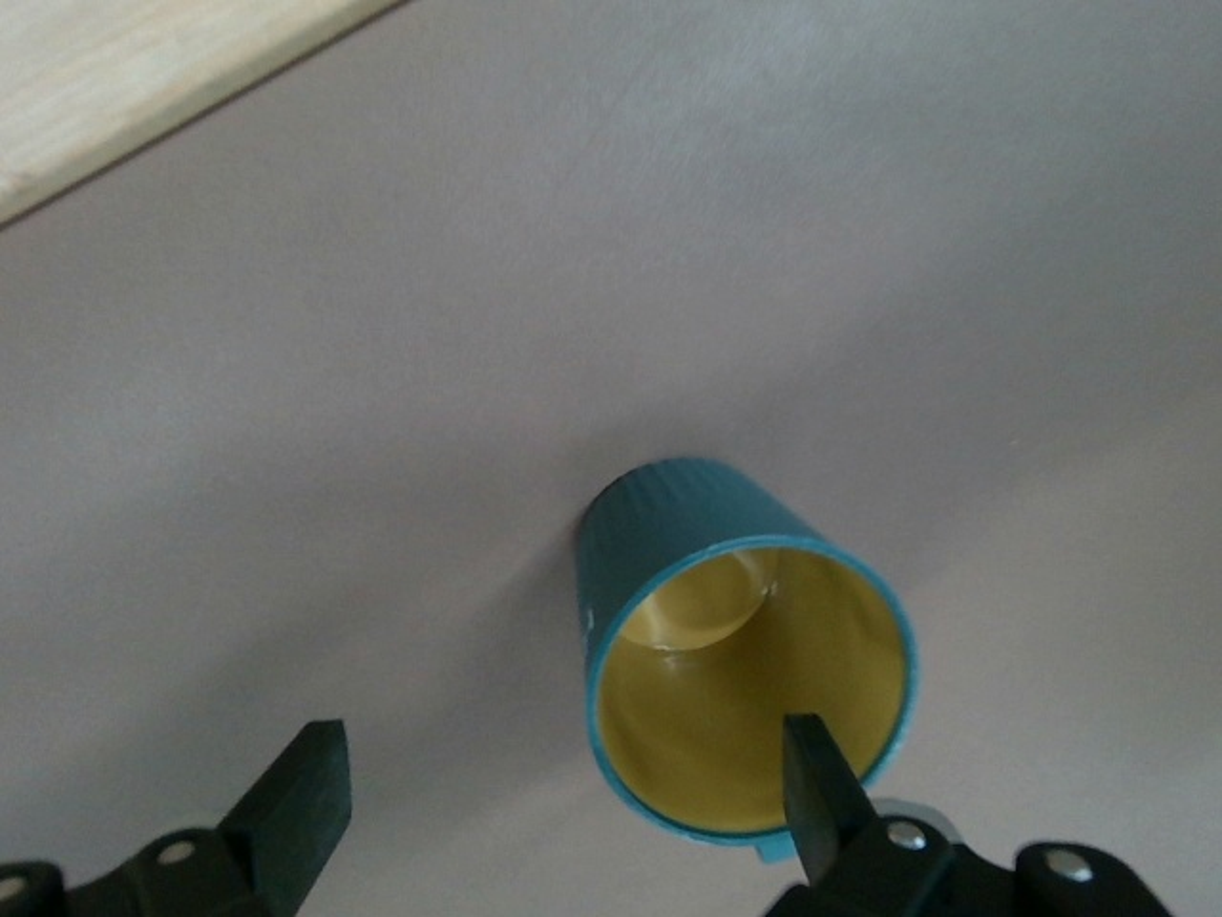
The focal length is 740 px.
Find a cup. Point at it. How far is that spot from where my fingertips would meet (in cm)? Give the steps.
Where the fingertips would meet: at (567, 730), depth ≈ 16.4 cm
Cup: at (728, 619), depth ≈ 26.3 cm
Ahead = object depth - fingertip depth = 26.3 - 16.4 = 9.9 cm
Right of the fingertips ≈ 5.1 cm
Down from the fingertips ≈ -0.3 cm
Total distance = √(ahead² + right² + down²) = √(9.9² + 5.1² + (-0.3)²) = 11.1 cm
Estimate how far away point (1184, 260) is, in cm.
25.4
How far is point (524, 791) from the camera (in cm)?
27.6
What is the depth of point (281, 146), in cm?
22.0
